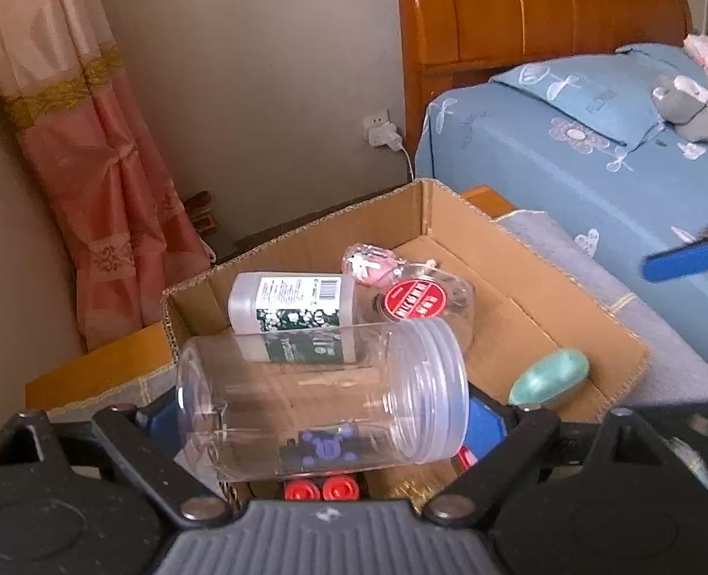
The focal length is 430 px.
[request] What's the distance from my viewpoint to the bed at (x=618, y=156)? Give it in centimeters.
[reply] 74.2
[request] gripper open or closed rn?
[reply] It looks closed around a clear plastic jar, with the fingers held apart by the jar.
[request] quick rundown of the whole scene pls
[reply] A gripper is holding a clear plastic jar over an open cardboard box in a bedroom. The box has a few items in it, including a bottle with a printed label, a clear container with a round red label and a shiny green object. Behind it there's a bed with blue floral bedding, a wall outlet with a plug in it, and a curtain on the left.
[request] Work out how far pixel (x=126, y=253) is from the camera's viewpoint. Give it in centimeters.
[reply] 68.1
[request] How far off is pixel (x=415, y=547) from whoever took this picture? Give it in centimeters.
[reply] 5.2
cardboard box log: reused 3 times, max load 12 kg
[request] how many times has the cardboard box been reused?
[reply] 3 times
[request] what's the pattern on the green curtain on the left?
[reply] The curtain on the left is pink rather than green, with a gold band and some decorative patches.
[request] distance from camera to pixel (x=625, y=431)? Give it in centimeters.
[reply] 8.1
